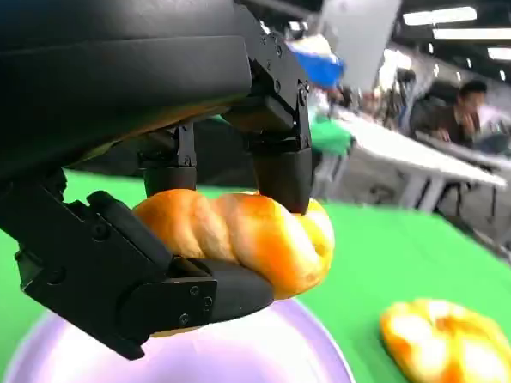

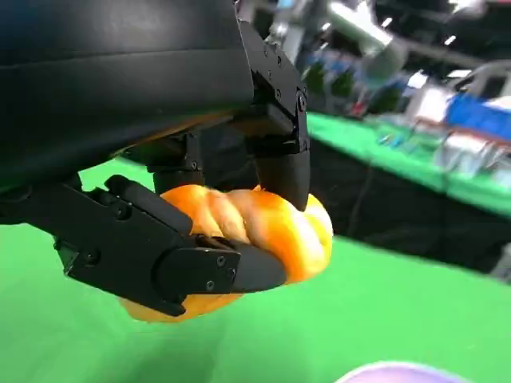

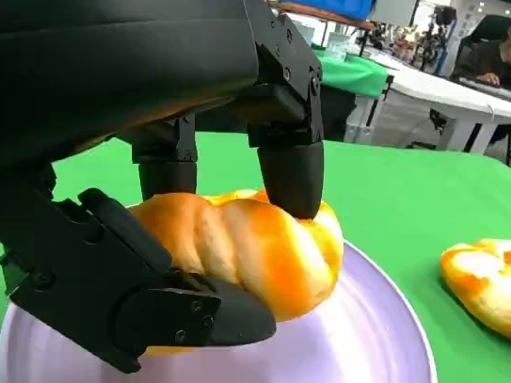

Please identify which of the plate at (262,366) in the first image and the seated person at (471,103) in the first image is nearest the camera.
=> the plate
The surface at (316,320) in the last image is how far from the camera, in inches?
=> roughly 8.1 inches
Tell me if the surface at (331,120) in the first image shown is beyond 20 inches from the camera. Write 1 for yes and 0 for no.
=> 1
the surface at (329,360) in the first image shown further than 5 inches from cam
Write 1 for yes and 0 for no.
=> 1
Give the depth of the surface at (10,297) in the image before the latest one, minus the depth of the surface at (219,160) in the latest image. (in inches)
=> -7.5 inches
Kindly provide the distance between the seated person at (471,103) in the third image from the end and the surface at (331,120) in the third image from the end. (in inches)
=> roughly 74.7 inches
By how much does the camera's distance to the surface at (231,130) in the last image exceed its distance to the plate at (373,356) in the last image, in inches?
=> roughly 25.4 inches
